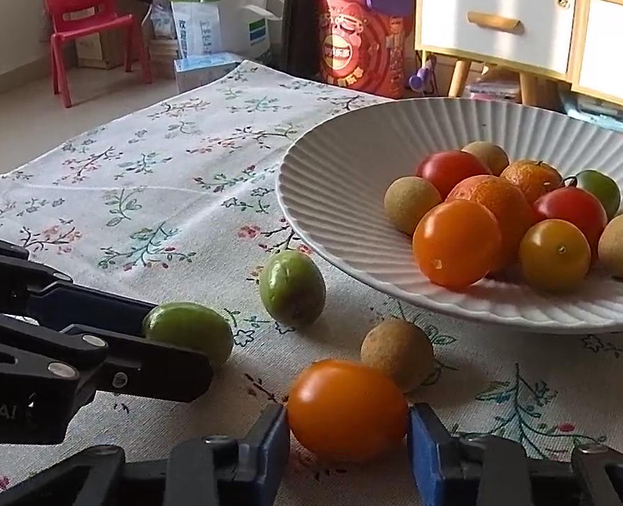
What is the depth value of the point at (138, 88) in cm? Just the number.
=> 172.5
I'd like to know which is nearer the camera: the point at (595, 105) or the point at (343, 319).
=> point at (343, 319)
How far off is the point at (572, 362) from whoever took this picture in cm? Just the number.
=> 17.6
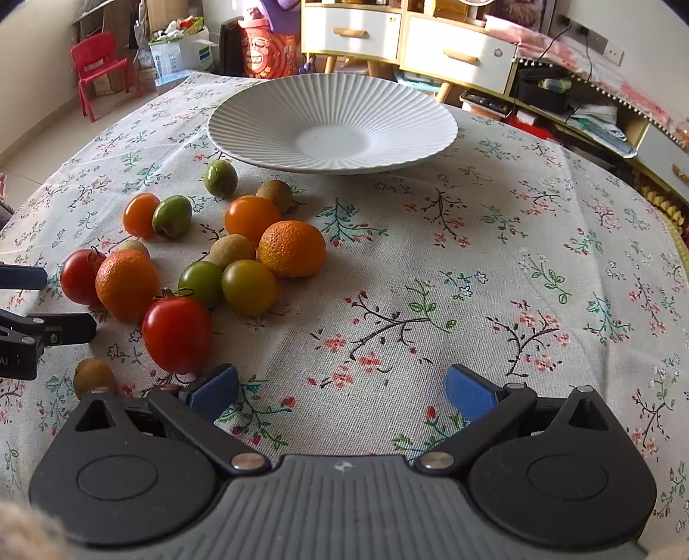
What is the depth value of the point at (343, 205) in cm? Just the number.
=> 21.5
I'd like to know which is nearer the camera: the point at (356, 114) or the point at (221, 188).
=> point at (221, 188)
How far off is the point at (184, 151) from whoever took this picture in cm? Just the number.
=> 26.3
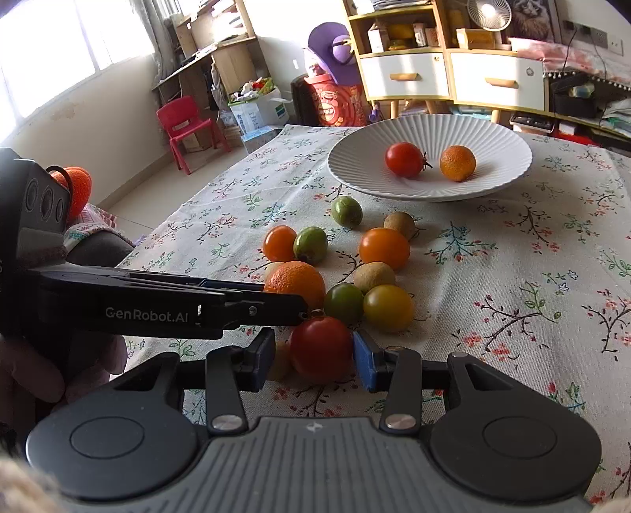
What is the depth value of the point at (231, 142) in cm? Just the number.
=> 179.7
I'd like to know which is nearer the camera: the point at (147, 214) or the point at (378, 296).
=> point at (378, 296)
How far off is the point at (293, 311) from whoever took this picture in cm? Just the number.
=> 14.3
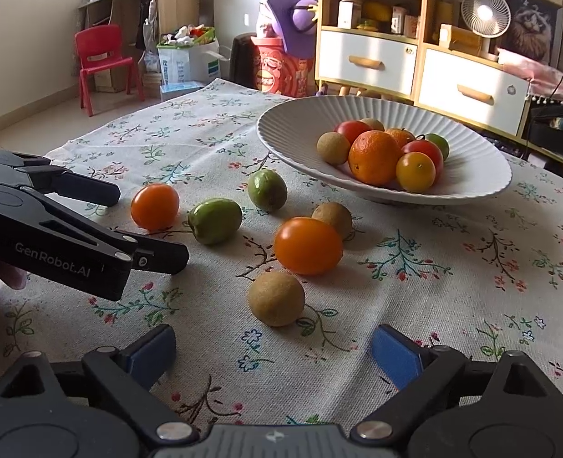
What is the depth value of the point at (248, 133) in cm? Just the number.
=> 33.8
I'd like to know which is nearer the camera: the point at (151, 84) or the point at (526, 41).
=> point at (526, 41)
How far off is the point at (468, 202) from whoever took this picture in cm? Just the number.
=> 17.6
